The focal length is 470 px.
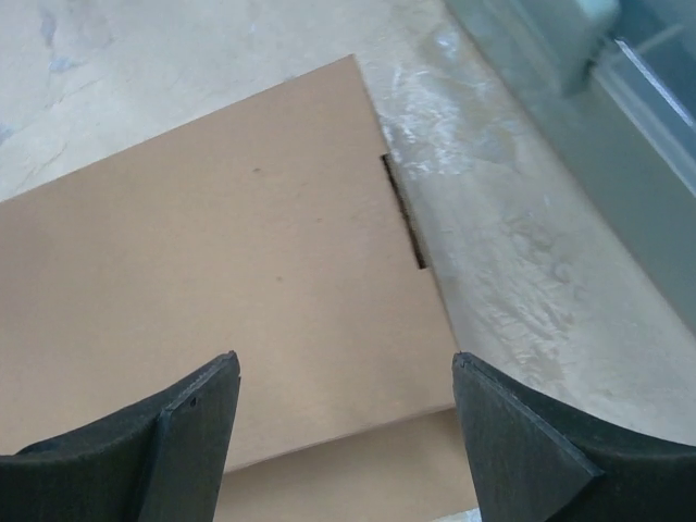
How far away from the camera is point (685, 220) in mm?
178

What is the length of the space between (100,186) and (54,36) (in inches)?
7.96

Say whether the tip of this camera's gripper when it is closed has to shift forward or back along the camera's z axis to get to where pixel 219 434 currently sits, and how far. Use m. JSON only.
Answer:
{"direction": "back", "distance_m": 0.026}

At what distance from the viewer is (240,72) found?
33.2 cm

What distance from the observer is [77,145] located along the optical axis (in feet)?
1.148

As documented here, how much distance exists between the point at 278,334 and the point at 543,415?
152 mm

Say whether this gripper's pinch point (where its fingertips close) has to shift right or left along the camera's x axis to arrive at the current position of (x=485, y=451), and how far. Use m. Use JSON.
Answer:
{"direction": "right", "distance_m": 0.034}

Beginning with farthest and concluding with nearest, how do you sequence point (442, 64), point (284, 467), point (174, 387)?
point (442, 64) → point (284, 467) → point (174, 387)

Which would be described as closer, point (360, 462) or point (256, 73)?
point (360, 462)

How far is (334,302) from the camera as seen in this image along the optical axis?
0.221 m

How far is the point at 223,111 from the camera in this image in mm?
254

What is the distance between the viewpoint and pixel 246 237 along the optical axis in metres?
0.237

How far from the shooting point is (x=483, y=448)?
0.378ft

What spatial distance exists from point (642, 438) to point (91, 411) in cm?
24.4

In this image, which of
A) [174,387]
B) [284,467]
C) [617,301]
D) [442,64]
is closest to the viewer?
[174,387]

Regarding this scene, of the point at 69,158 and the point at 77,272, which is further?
the point at 69,158

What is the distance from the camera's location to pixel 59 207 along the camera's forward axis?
0.873ft

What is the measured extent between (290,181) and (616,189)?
0.515 feet

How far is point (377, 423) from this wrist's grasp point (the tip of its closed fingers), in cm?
7.5

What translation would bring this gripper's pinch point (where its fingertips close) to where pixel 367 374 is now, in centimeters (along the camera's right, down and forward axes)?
(0.9, 2.3, 6.4)

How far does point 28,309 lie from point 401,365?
0.673 feet

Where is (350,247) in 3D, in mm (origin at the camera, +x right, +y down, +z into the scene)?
(1, -6, 224)

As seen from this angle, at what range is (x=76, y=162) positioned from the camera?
34.7 centimetres

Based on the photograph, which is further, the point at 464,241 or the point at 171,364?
the point at 464,241

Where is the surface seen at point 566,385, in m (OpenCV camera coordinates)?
(0.117, 0.067, 0.251)

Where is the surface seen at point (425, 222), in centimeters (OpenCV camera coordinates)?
(4.7, -2.3, 28.4)

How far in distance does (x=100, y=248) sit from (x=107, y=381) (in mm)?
70
